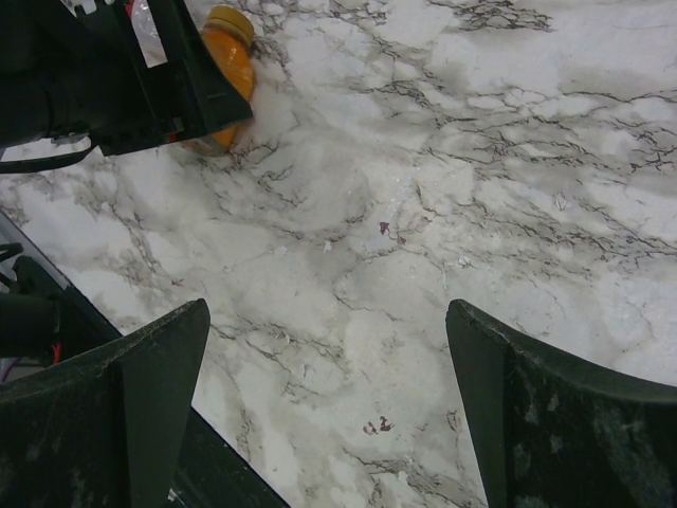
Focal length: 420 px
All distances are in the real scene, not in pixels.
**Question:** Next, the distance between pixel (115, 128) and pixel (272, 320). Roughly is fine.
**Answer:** Roughly 178 mm.

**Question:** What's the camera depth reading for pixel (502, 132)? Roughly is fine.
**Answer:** Roughly 274 mm.

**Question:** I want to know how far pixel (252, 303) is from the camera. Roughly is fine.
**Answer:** Roughly 337 mm.

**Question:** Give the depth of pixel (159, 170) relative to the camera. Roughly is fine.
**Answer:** Roughly 405 mm.

